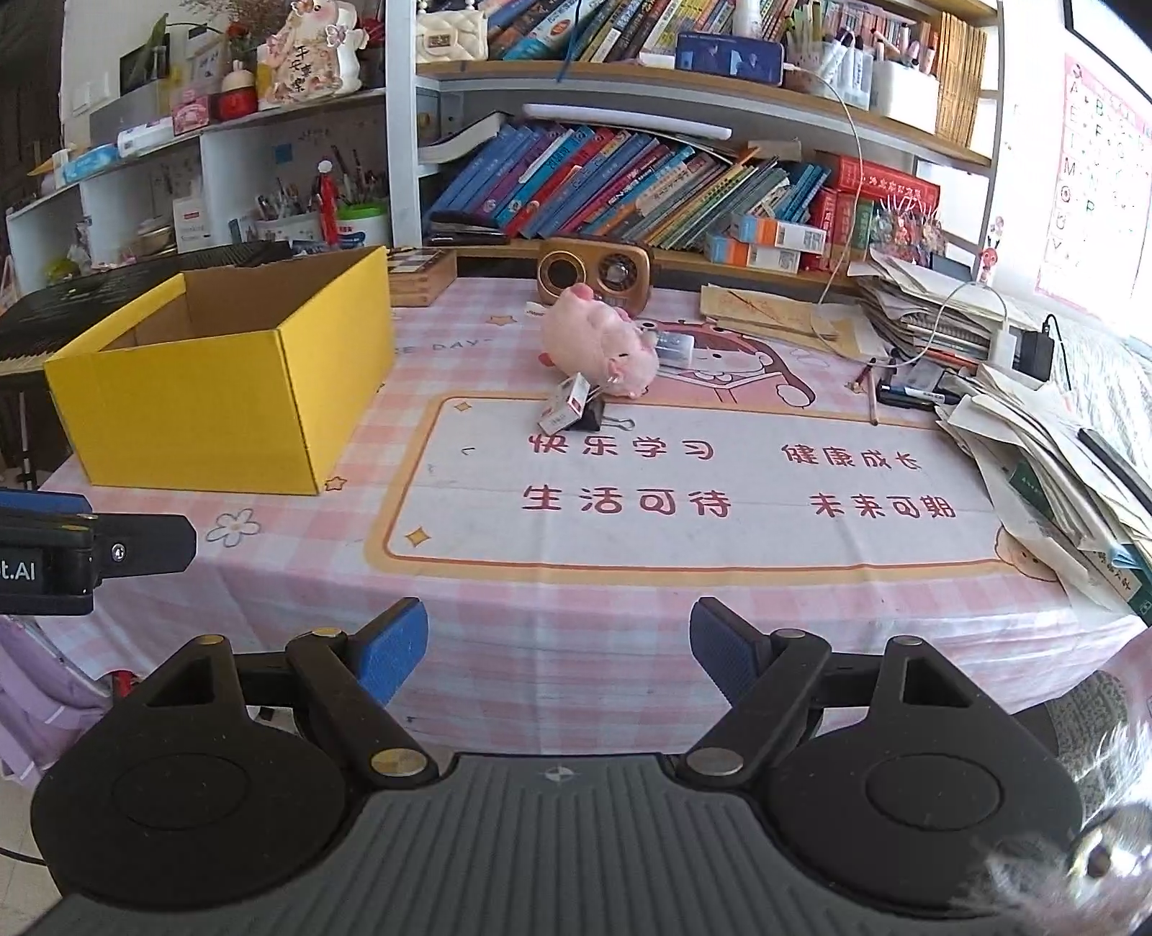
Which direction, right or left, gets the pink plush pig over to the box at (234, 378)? left
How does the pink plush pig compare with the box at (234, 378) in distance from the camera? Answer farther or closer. farther
